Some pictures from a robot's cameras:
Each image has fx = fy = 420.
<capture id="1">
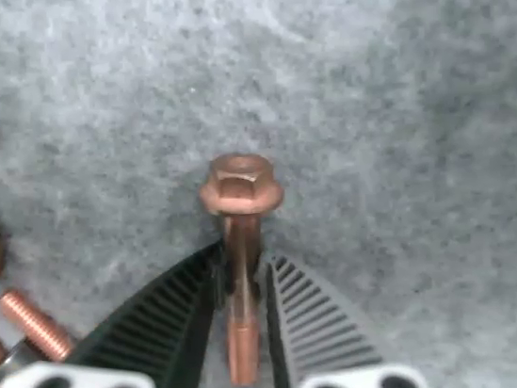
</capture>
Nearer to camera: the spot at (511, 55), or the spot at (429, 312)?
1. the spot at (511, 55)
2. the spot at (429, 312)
1
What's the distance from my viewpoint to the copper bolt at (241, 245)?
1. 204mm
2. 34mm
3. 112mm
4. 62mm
3
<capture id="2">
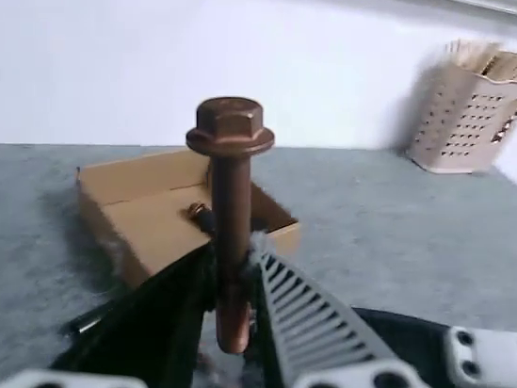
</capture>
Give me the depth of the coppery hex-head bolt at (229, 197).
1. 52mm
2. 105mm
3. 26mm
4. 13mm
2
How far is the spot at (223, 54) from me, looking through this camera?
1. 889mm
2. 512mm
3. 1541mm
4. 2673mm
2
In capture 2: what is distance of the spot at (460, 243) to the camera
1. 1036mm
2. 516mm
2
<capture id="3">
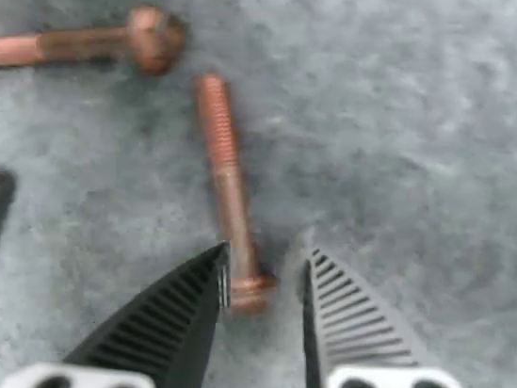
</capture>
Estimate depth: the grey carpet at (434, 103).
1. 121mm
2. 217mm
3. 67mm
1
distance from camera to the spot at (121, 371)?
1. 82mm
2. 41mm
1
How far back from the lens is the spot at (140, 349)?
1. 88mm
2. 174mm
1
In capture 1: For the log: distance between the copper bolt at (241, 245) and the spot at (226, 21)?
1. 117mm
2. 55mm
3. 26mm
2
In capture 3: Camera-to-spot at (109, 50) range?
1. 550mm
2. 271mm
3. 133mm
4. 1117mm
3
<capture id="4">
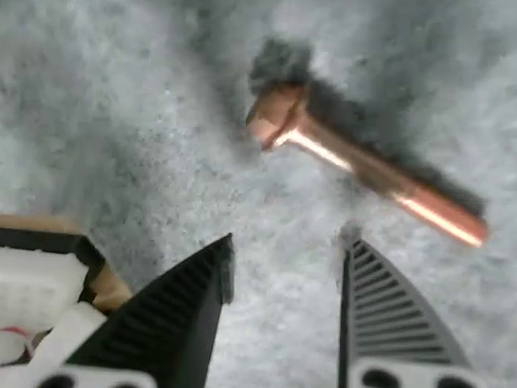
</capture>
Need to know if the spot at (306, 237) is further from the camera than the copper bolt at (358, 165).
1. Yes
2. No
1
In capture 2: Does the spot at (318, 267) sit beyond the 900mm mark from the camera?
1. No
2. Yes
1
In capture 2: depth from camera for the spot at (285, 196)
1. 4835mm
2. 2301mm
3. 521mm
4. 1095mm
3
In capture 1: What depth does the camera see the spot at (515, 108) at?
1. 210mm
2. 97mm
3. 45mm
2
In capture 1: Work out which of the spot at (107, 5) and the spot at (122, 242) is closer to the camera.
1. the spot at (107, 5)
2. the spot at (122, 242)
1
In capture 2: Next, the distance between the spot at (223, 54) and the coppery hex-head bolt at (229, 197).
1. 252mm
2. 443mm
2
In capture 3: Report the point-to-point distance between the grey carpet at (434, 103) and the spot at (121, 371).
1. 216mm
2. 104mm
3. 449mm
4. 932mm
2
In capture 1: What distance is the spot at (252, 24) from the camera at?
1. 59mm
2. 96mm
2
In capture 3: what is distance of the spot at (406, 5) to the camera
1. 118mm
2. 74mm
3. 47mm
1
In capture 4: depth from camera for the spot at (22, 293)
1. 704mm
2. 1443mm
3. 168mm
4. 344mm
3
